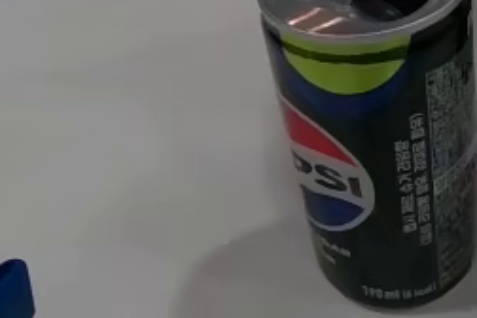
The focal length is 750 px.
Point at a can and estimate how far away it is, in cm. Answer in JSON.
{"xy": [371, 59], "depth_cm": 16.9}
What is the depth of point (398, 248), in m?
0.209
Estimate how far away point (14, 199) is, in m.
0.288
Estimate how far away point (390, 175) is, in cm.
19.1
